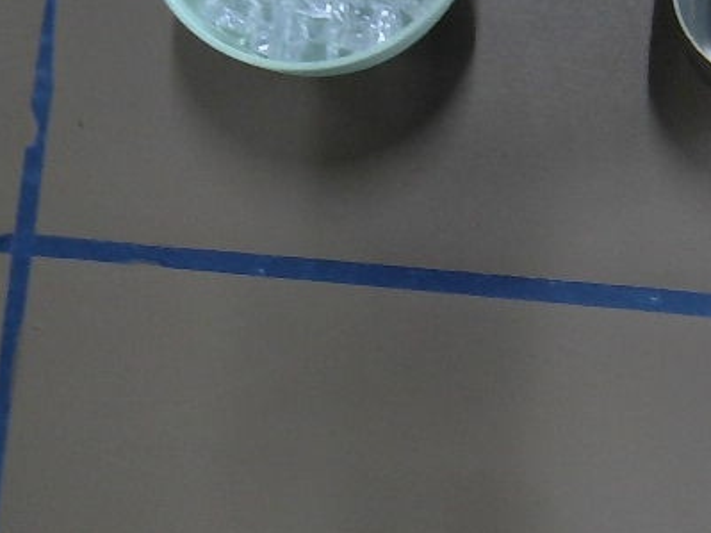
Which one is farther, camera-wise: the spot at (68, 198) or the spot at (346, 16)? The spot at (68, 198)
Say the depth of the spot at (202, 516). About 366 millimetres
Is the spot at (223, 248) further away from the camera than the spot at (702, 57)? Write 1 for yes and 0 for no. 1
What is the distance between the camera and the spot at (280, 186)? About 371 millimetres
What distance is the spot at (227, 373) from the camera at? About 369 millimetres
